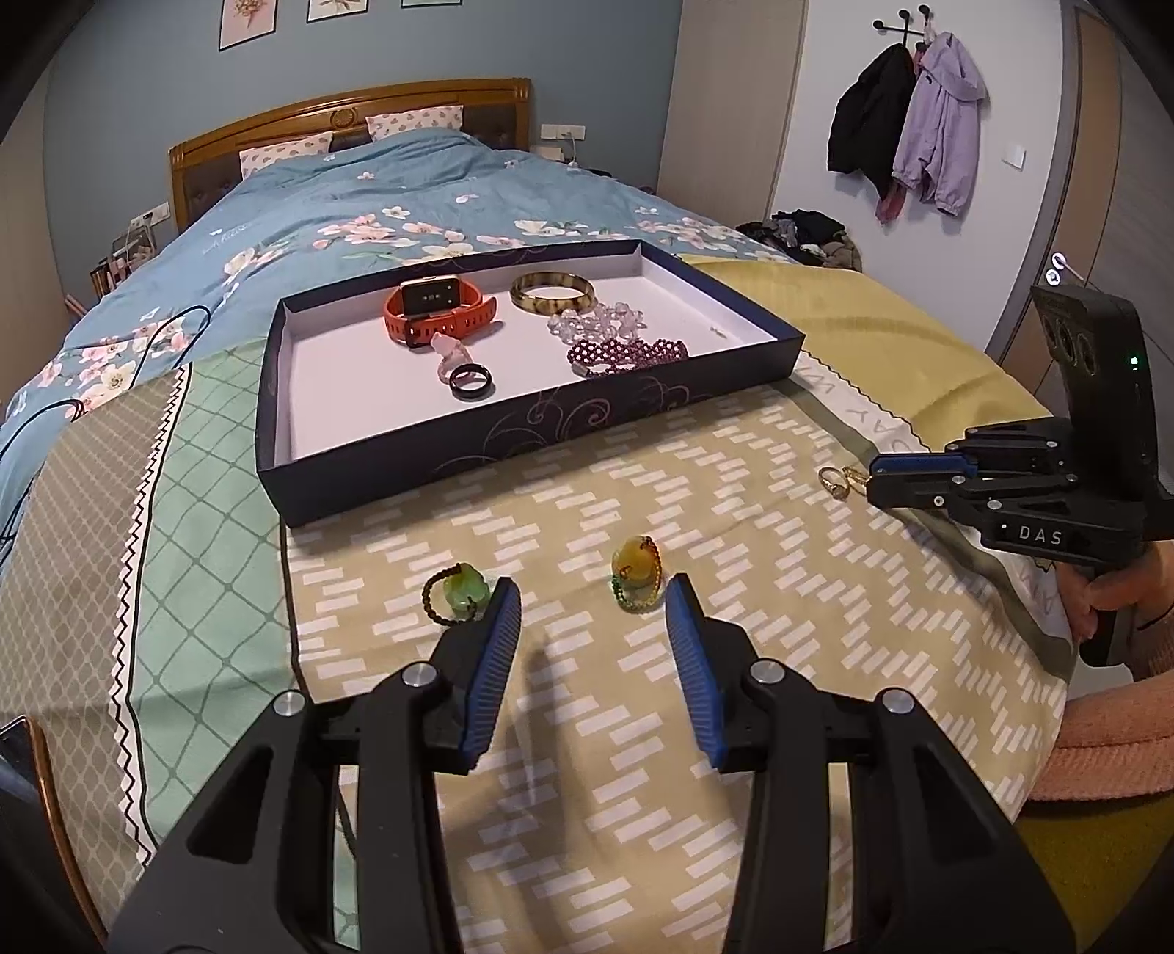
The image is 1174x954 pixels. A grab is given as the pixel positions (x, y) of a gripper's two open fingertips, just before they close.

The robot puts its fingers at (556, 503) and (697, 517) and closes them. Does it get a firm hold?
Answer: No

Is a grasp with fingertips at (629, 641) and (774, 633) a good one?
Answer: No

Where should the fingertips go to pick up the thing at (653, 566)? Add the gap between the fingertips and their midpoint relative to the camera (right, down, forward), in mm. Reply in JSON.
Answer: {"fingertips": [[577, 574], [685, 571]], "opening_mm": 39, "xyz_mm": [14, 35, 156]}

